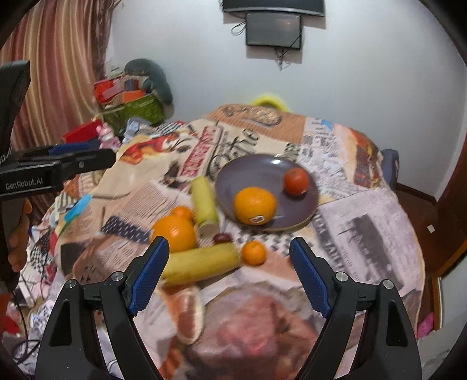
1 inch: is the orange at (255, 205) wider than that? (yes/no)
yes
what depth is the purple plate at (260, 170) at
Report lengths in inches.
14.4 inches from the camera.
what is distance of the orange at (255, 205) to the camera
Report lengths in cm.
Roughly 24.2 centimeters from the viewpoint.
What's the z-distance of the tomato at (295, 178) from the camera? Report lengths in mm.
291 millimeters from the camera.
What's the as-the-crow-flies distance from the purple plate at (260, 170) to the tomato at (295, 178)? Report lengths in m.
I'd say 0.091 meters.
